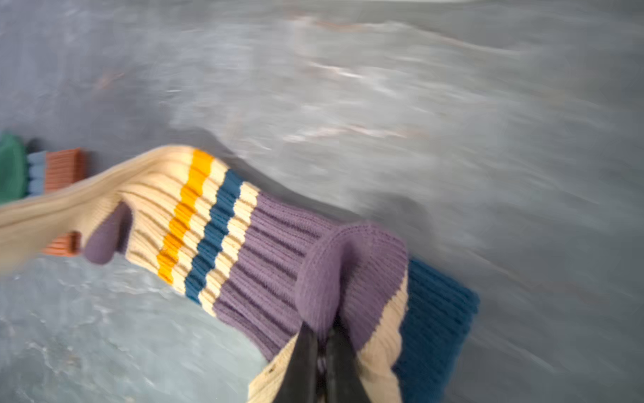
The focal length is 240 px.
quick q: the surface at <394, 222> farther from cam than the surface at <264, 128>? No.
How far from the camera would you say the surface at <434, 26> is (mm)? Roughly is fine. The depth is 92 mm.
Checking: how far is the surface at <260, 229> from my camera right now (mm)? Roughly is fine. About 112 mm.
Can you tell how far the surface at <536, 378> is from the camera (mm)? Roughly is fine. Approximately 80 mm.
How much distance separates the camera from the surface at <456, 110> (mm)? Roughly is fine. I'd estimate 89 mm.
